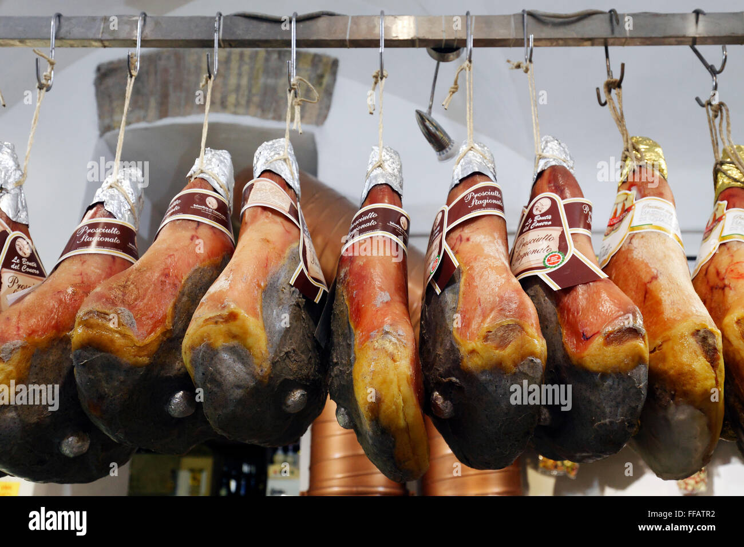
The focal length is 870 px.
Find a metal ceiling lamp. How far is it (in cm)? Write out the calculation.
Position in the image: (426, 118)
Opposite edges: (439, 47), (439, 161)
Apparent size = 161 - 47 = 114 px
Real size: about 23.5 cm
Distance = focal length * real size / apparent size = 870 * 23.5 / 114 = 179.3 cm
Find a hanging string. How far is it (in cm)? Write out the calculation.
Position in the image: (121, 136)
Opposite edges: (130, 52), (131, 215)
Apparent size = sqrt((131 - 130)^2 + (215 - 52)^2) = 163 px
Real size: about 27.7 cm
Distance = focal length * real size / apparent size = 870 * 27.7 / 163 = 147.8 cm
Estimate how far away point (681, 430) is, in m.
1.254
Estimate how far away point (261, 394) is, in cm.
122.8
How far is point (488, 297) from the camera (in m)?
1.225
